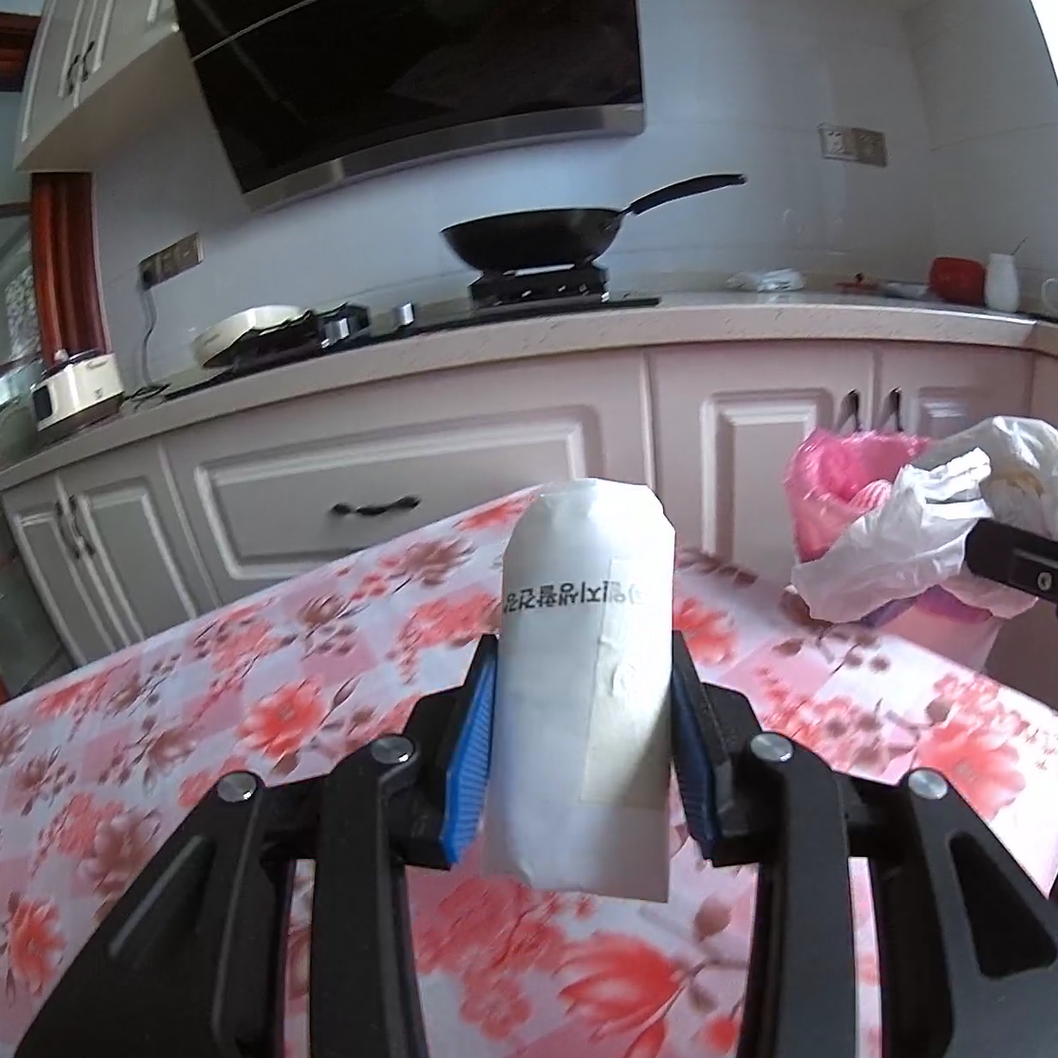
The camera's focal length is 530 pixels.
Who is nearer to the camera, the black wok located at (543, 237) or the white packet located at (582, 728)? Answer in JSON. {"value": "white packet"}
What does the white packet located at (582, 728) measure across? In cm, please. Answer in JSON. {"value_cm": 3.5}
